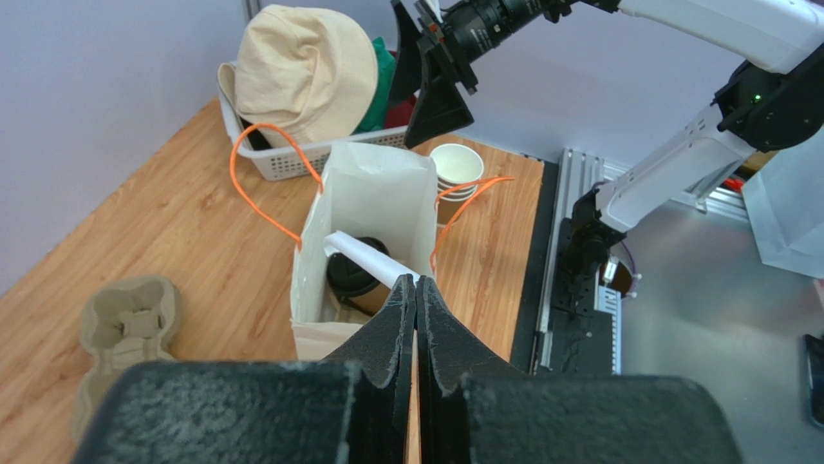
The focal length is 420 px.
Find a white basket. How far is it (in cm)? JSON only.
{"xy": [279, 163], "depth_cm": 69.8}
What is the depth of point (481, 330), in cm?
64.4
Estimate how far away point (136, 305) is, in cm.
55.8
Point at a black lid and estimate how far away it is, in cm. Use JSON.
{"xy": [353, 282], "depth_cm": 52.5}
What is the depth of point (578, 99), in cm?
84.8
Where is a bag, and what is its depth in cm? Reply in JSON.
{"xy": [376, 198], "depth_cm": 51.7}
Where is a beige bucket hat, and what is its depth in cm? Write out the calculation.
Position in the image: (299, 82)
Opposite edges: (241, 44), (371, 100)
Apparent size = sqrt((371 - 241)**2 + (100 - 44)**2) = 142 px
Real size ~ 21.3 cm
Distance = focal length * real size / apparent size = 420 * 21.3 / 142 = 63.0 cm
